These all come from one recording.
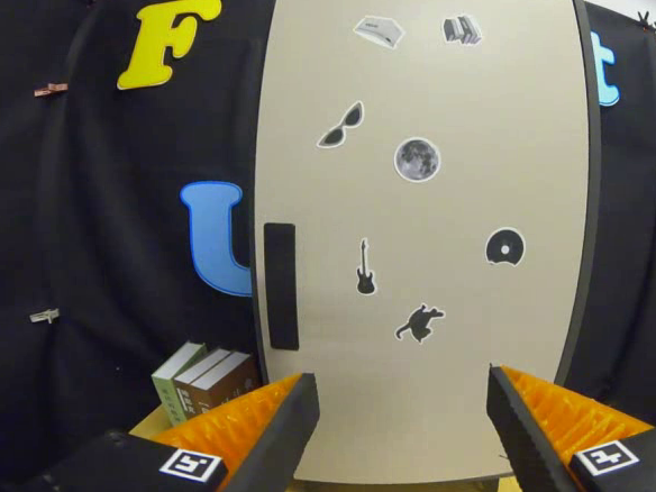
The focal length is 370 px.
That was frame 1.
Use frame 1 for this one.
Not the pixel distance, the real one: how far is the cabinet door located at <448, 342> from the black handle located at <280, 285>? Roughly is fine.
Approx. 20 centimetres.
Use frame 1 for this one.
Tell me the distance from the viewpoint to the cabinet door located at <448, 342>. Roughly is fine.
Approx. 38 centimetres.
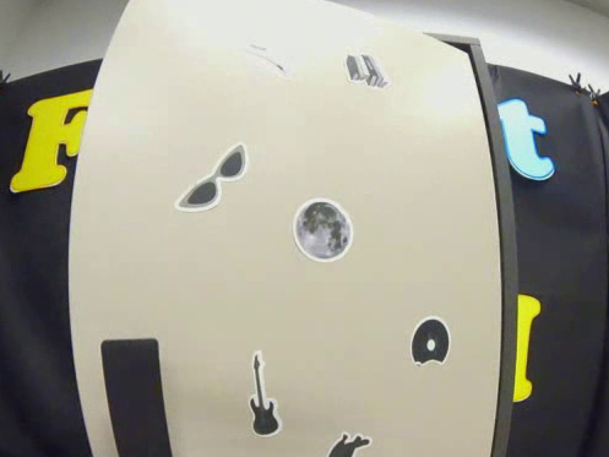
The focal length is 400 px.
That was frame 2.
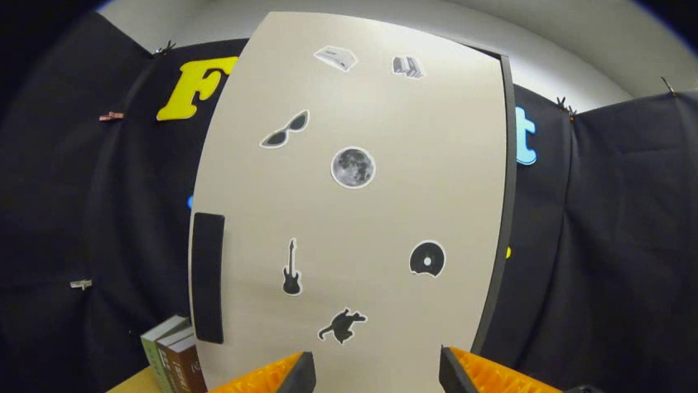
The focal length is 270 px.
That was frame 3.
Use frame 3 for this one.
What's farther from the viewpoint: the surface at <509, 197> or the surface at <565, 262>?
The surface at <565, 262>.
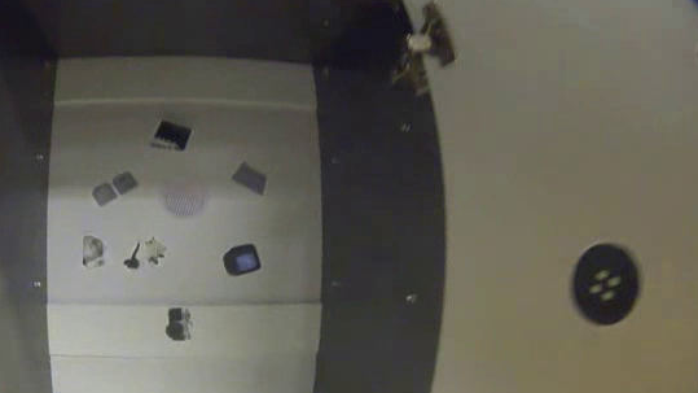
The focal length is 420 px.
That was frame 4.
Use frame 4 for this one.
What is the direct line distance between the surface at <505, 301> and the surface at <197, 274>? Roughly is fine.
Approx. 36 centimetres.
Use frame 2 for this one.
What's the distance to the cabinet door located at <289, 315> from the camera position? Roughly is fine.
Approx. 27 centimetres.
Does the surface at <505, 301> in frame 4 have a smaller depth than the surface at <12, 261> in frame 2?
Yes.
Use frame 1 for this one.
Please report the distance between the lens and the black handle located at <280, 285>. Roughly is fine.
Approx. 41 centimetres.
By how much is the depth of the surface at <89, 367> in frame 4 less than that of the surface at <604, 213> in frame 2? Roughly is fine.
44 centimetres.
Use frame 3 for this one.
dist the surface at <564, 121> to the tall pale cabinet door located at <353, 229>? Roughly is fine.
Approx. 106 centimetres.
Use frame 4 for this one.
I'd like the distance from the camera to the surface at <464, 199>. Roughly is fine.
Approx. 30 centimetres.
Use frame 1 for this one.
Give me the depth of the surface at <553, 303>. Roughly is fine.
Approx. 34 centimetres.
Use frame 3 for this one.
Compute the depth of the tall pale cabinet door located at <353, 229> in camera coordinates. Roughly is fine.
Approx. 28 centimetres.
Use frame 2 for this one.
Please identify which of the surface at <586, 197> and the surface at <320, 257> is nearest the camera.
The surface at <320, 257>.
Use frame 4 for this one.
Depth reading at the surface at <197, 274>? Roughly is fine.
Approx. 48 centimetres.
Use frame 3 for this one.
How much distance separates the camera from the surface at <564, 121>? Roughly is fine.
Approx. 80 centimetres.
